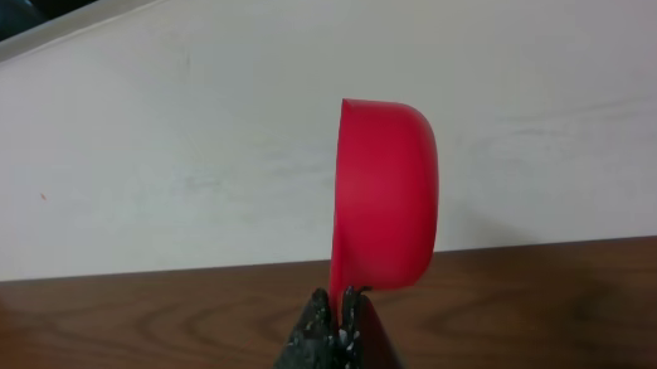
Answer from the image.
(1) Pixel (534, 73) is how far from the camera (inches)? Roughly is fine.
Solution: 14 inches.
(2) How far away from the viewer does pixel (272, 106) sit (inches)? Roughly is fine.
Solution: 18 inches.
(3) Of pixel (47, 295) and pixel (546, 121), which lies nearer to the camera?
Solution: Pixel (546, 121).
(4) Can you tell if pixel (448, 214) is more than 30 inches away from the camera? (Y/N)
Solution: N.
